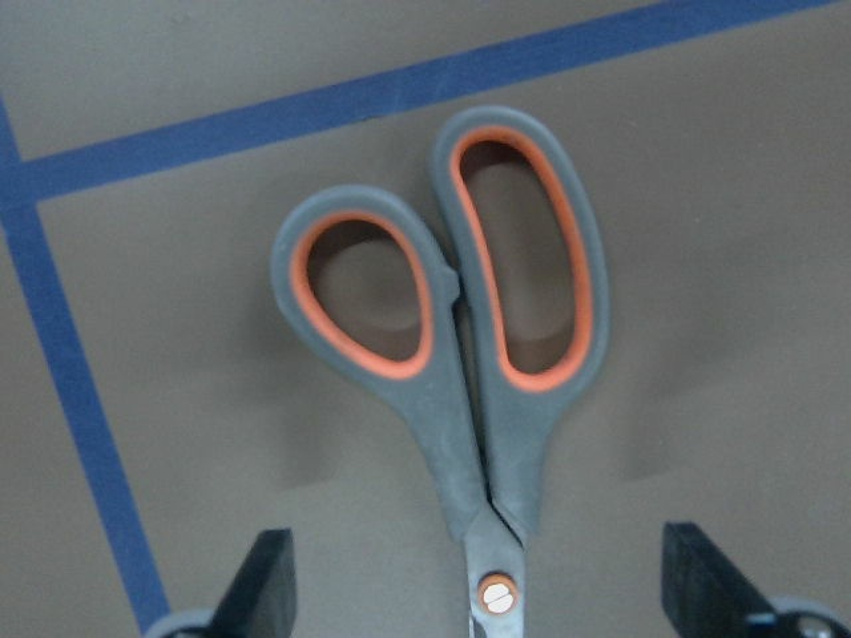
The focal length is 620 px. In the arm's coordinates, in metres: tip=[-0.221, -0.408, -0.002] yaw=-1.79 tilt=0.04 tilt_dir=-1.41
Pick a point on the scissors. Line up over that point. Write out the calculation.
Scissors: at (492, 497)
Spot straight below the gripper: (474, 543)
Gap right in the image ~ 0.005 m
Gap up in the image ~ 0.012 m
Image right, in the arm's axes = (cos(yaw), sin(yaw)) = (cos(-1.79), sin(-1.79)) = (-0.217, -0.976)
Image up, in the arm's axes = (-sin(yaw), cos(yaw)) = (0.976, -0.217)
Move = gap right * image right + gap up * image up = 0.005 * (-0.217, -0.976) + 0.012 * (0.976, -0.217) = (0.011, -0.007) m
New position = tip + move = (-0.221, -0.408) + (0.011, -0.007) = (-0.210, -0.415) m
Length of the move = sqrt(0.011**2 + (-0.007)**2) = 0.013 m
Lined up already (within 0.02 m)? 0.013 < 0.02, so yes
